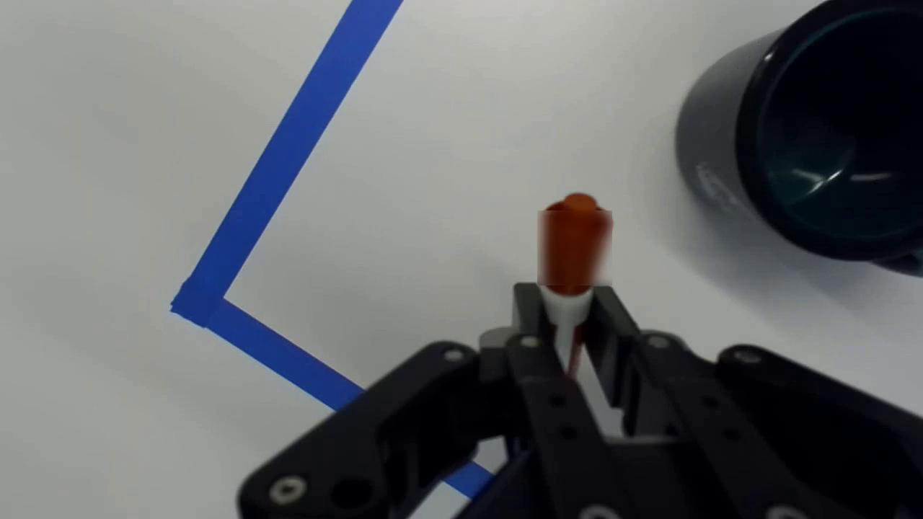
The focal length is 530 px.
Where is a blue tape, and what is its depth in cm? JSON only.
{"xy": [363, 22], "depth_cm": 28.7}
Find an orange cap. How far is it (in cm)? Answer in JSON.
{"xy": [575, 218], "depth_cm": 14.8}
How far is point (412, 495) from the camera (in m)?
0.107
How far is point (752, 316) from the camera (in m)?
0.302
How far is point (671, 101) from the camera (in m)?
0.283
